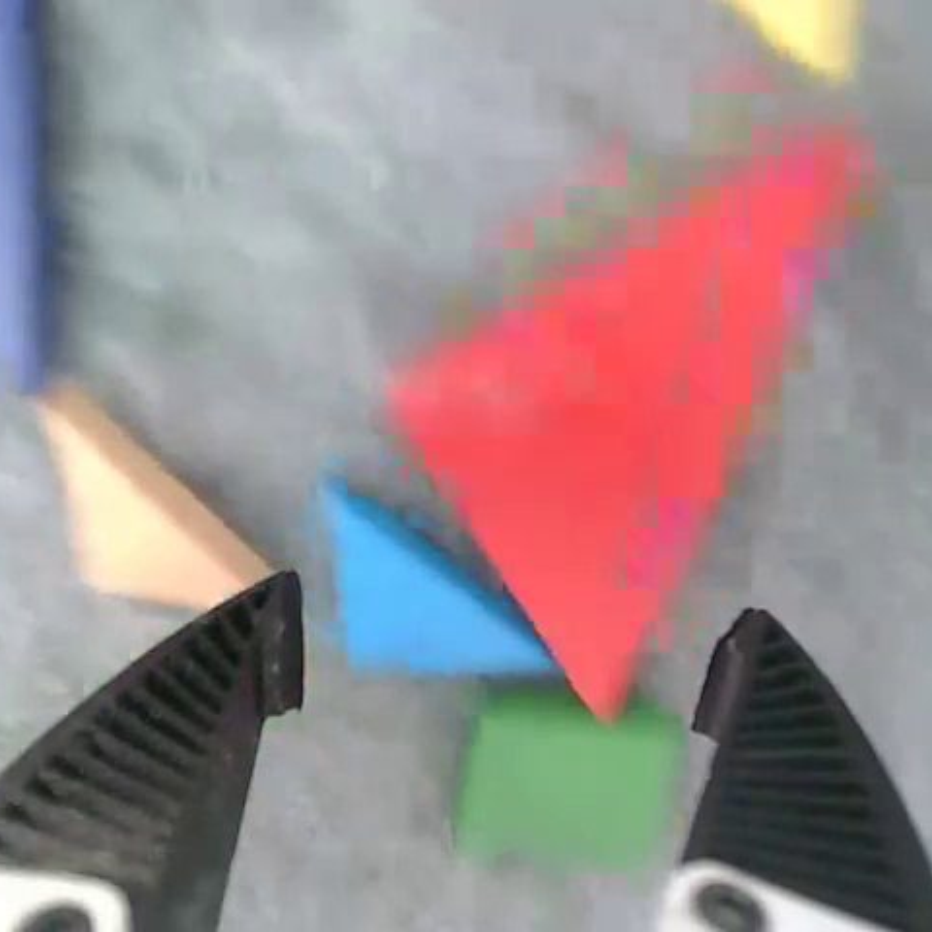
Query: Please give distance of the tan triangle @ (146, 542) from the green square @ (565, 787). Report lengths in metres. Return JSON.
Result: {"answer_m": 0.088}
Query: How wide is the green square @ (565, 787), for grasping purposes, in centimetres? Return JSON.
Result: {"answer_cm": 3.8}
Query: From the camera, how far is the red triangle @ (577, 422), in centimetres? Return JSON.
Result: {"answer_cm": 13.1}
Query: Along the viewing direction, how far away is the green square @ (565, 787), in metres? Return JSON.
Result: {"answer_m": 0.160}
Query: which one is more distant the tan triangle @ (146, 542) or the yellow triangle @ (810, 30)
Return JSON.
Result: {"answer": "tan triangle"}
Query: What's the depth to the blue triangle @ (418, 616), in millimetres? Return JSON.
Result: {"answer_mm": 144}
